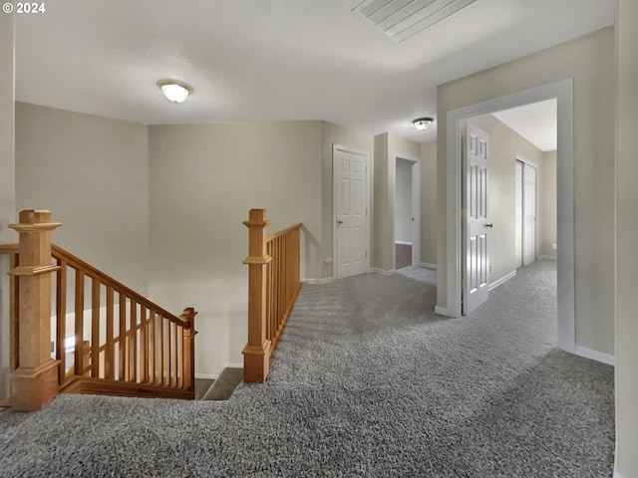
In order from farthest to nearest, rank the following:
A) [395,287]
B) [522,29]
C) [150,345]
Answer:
[395,287] → [150,345] → [522,29]

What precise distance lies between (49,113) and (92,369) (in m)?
3.28

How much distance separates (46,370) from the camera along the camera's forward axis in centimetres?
134

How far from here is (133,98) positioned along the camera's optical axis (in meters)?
3.00

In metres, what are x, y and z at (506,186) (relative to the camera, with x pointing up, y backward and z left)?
(0.73, -3.90, -2.64)

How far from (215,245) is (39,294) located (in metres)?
2.76

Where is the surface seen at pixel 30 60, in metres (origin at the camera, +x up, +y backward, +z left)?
(1.44, -2.24, 2.33)

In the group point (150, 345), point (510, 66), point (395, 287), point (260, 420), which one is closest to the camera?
point (260, 420)

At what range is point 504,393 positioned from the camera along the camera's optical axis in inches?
56.9

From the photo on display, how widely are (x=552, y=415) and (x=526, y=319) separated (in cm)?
147

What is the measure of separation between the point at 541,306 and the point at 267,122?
3.95 m

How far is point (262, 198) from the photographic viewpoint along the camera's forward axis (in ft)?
13.0

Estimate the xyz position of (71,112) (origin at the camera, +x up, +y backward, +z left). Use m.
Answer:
(1.55, -3.39, 3.01)

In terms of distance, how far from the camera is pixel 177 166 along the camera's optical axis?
13.1 ft

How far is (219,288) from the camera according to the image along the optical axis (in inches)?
160

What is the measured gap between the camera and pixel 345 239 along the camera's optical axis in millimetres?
4121

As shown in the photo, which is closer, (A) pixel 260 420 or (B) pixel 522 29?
(A) pixel 260 420

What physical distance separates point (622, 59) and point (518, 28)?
1228 mm

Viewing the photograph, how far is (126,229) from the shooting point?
387cm

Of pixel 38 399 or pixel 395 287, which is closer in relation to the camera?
pixel 38 399

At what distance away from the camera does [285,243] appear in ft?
8.71

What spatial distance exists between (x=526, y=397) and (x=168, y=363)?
2669 mm

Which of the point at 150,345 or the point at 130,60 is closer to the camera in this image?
the point at 130,60
